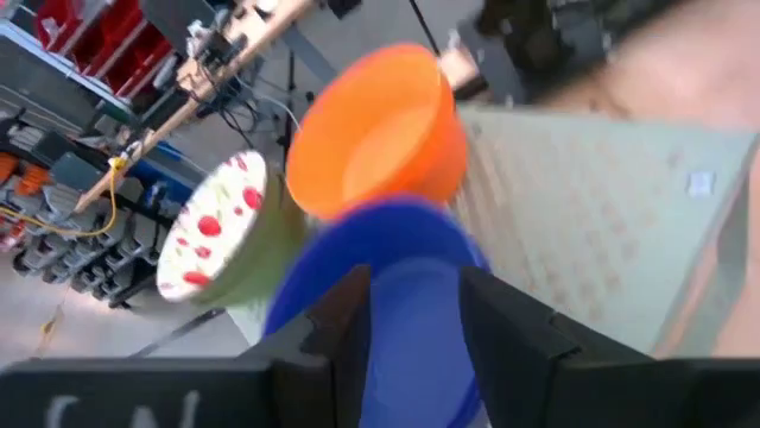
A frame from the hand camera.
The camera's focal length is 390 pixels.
<question>Tell me whether the jaws would still fall short of the blue bowl @ (x=399, y=237) once pushed 0.2 m along their axis.
1: No 2: Yes</question>
<answer>1</answer>
<question>Tell me whether the jaws would still fall short of the orange bowl @ (x=378, y=148) once pushed 0.31 m along their axis.
1: No 2: Yes</question>
<answer>1</answer>
<question>Left or right of the claw is the orange bowl @ (x=378, y=148)?
1: left 2: right</question>
<answer>1</answer>
